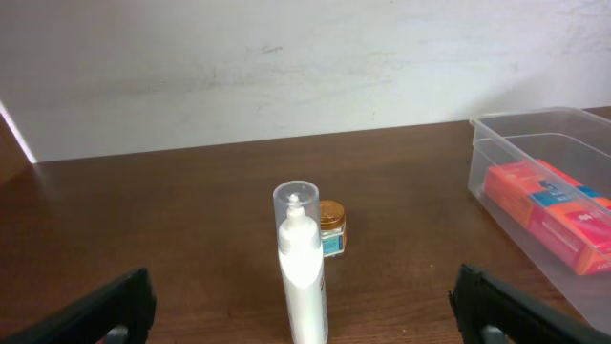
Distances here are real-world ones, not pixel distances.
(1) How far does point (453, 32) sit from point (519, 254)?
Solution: It's about 0.412 m.
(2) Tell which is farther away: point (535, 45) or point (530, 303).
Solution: Point (535, 45) is further away.
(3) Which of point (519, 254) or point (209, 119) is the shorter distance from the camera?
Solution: Point (519, 254), I think.
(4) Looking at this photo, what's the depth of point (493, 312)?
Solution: The camera is 0.076 m from point (493, 312).
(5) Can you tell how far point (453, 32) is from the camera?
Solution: That's 0.550 m.
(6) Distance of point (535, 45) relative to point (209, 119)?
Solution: Around 0.629 m, point to point.
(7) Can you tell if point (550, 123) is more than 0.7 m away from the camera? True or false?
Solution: false
